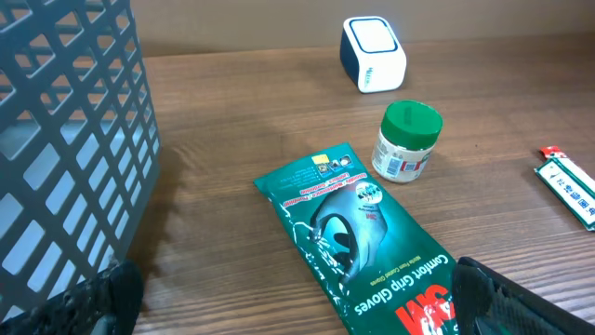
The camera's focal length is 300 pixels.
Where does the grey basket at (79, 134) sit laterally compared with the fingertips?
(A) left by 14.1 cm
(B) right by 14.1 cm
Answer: A
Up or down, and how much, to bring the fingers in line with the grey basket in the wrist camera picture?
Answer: Up by 0.7 cm.
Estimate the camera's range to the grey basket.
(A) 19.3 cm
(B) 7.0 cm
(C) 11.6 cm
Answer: A
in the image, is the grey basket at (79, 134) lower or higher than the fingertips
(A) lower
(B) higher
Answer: B
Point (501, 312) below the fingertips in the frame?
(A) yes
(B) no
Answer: A
